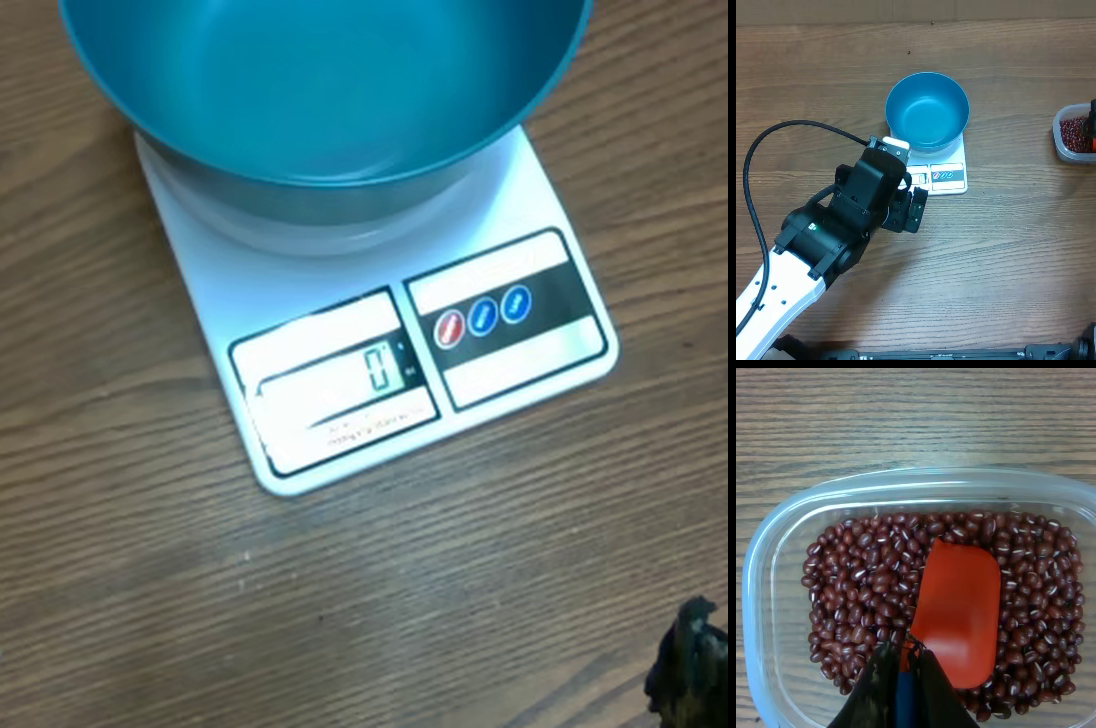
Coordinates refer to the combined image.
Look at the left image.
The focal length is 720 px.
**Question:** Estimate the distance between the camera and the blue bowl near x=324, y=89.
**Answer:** 11.1 in

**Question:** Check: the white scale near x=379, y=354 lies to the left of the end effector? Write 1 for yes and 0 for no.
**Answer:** 0

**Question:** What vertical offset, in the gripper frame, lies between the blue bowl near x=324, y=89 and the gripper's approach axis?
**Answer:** Up by 2.3 in

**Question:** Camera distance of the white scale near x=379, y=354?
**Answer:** 10.9 in

